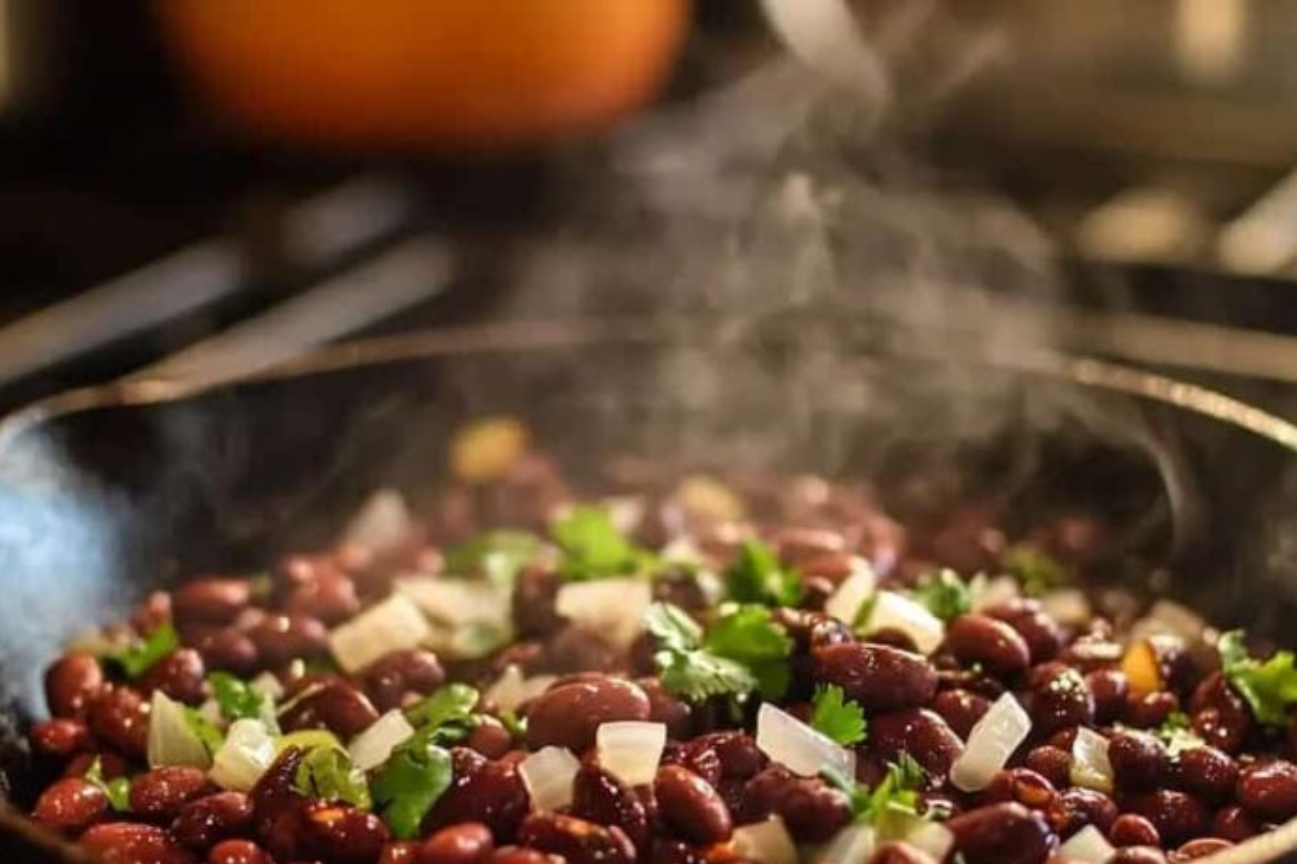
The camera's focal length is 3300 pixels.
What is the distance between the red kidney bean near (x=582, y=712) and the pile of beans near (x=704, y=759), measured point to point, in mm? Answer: Somewhere around 21 millimeters.
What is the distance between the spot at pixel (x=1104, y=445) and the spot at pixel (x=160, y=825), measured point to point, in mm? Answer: Somewhere around 186 millimeters.
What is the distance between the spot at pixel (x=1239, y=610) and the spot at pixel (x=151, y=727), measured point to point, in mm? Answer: Somewhere around 181 millimeters.
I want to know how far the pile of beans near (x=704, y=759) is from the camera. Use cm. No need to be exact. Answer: Approximately 46 centimeters.
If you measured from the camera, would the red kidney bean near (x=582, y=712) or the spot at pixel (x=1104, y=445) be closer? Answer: Going with the red kidney bean near (x=582, y=712).
